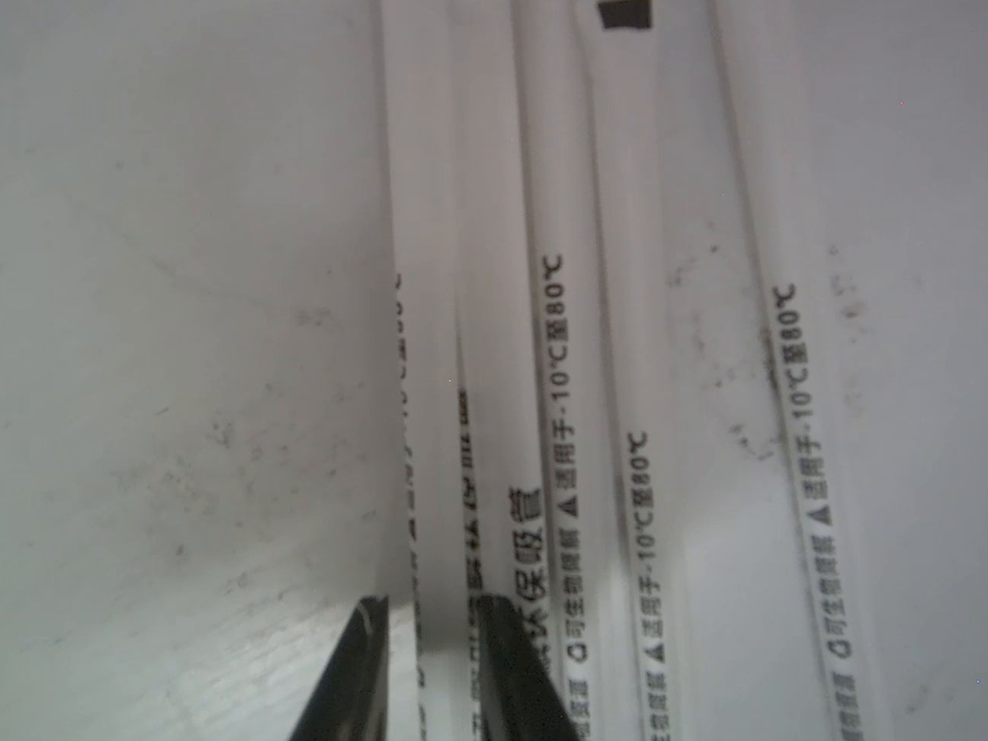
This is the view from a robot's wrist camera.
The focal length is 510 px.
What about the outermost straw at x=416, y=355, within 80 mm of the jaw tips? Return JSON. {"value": true}
